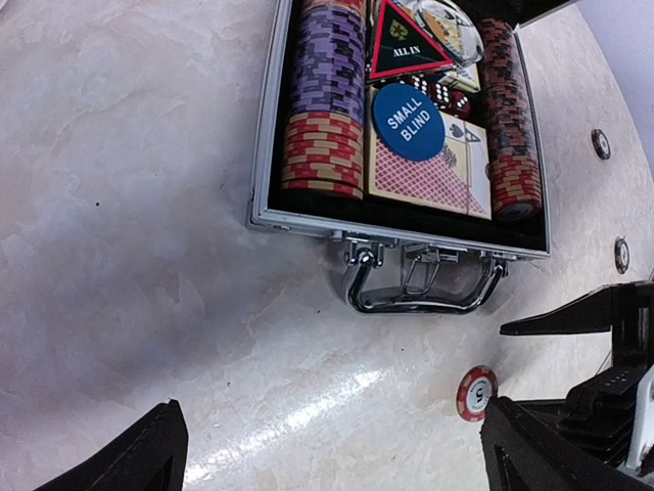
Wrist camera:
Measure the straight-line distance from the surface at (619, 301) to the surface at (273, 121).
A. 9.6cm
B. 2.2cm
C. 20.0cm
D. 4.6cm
C
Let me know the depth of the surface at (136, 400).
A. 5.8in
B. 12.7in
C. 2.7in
A
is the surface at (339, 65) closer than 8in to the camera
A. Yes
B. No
A
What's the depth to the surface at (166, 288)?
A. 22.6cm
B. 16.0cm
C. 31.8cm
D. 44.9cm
B
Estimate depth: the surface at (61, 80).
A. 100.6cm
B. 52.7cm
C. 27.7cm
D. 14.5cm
D
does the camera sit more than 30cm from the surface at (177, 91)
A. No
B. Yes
A
